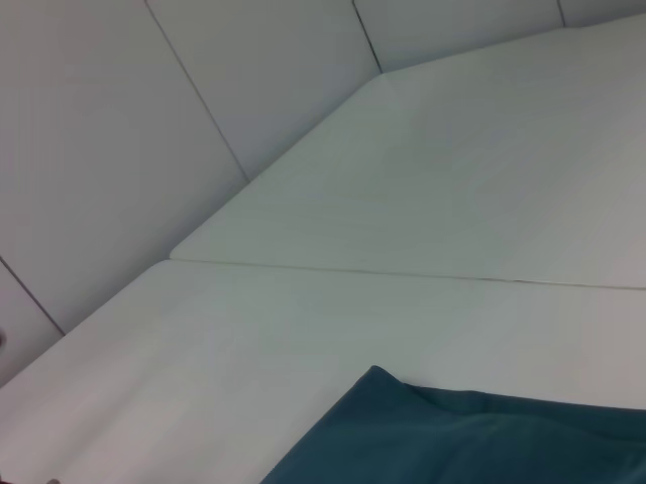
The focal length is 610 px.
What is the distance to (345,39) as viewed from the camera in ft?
3.748

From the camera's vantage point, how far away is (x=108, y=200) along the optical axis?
89.8cm

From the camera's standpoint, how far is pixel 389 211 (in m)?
0.697

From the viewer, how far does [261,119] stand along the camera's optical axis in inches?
41.56

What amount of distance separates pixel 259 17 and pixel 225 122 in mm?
185

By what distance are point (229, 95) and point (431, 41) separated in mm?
366

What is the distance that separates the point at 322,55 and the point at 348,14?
0.094 m

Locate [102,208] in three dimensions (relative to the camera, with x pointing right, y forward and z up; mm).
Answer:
(-329, 894, 54)

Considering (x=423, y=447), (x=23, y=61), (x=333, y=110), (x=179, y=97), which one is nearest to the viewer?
(x=423, y=447)

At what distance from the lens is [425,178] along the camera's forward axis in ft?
2.366

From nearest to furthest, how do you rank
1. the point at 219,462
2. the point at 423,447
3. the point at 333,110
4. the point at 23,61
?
the point at 423,447 → the point at 219,462 → the point at 23,61 → the point at 333,110

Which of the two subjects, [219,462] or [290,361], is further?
[290,361]

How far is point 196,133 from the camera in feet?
3.209

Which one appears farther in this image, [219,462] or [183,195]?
[183,195]

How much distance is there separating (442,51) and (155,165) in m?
0.530

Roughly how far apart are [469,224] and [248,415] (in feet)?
0.893

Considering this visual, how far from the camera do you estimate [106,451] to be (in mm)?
558

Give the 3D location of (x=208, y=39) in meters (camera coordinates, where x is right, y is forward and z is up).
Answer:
(-0.190, 0.971, 0.324)

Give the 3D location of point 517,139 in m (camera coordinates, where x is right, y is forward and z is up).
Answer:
(0.213, 0.696, 0.120)

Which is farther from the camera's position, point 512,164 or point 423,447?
point 512,164

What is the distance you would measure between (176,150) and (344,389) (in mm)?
606

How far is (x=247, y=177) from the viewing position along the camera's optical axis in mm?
1050

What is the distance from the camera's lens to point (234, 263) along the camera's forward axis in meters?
0.774
